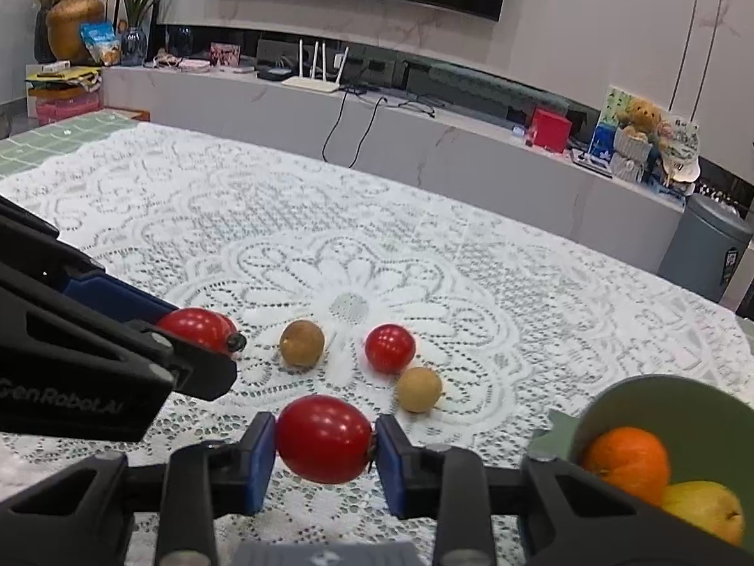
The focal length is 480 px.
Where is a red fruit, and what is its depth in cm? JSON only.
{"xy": [325, 439], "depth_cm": 13.3}
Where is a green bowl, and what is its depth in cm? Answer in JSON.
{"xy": [715, 439], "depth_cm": 18.7}
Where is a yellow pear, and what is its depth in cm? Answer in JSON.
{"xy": [708, 506], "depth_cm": 14.6}
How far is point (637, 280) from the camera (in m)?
0.474
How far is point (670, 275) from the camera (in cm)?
123.0
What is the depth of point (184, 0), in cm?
177.2
